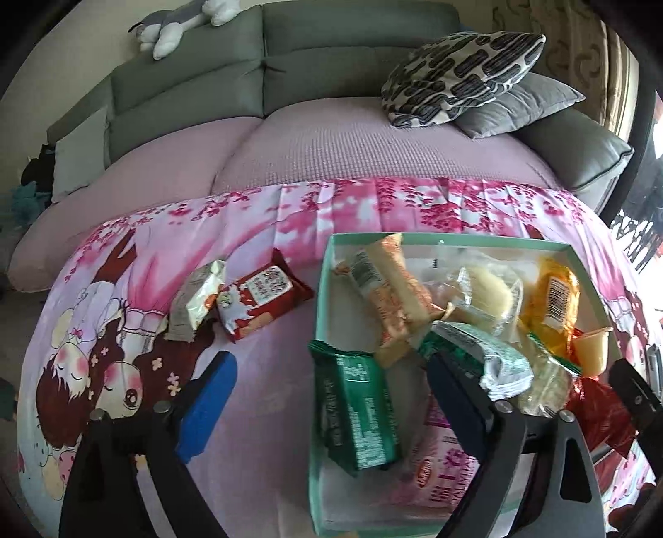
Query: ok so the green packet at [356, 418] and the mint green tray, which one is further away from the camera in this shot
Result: The mint green tray is further away.
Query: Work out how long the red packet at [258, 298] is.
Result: I'd guess 2.7 inches.
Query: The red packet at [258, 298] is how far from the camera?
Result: Estimated at 7.7 inches.
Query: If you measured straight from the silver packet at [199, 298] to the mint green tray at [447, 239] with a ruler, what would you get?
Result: roughly 8.9 inches
